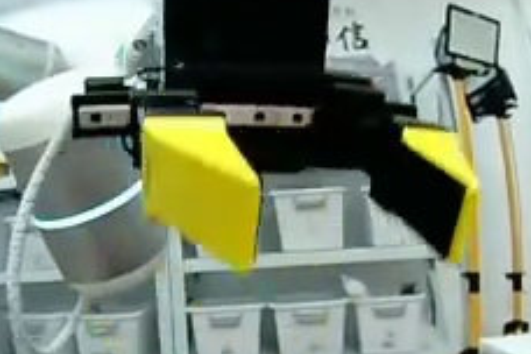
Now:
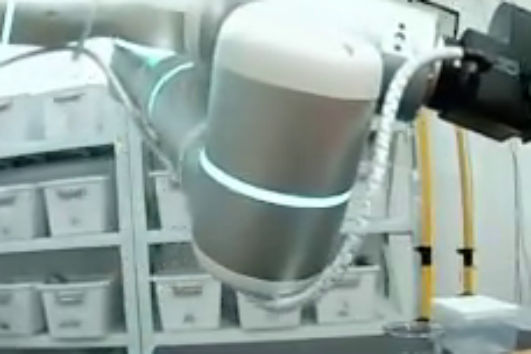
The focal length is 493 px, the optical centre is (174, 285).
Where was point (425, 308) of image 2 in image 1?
[473, 339]
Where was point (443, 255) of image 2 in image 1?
[492, 280]
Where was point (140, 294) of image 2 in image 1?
[176, 326]
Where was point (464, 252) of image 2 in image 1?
[513, 277]
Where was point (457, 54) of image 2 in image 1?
moved
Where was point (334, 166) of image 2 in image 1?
moved
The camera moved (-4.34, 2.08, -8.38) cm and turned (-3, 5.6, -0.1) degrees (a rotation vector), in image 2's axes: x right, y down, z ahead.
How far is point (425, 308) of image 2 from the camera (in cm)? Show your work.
Same point in image 1: (473, 339)
Lens distortion: too large to triangulate
Depth by eye ≈ 178.0 cm
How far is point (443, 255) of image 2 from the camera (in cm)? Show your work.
Same point in image 1: (492, 280)
Lens distortion: too large to triangulate
Depth by eye ≈ 226.5 cm
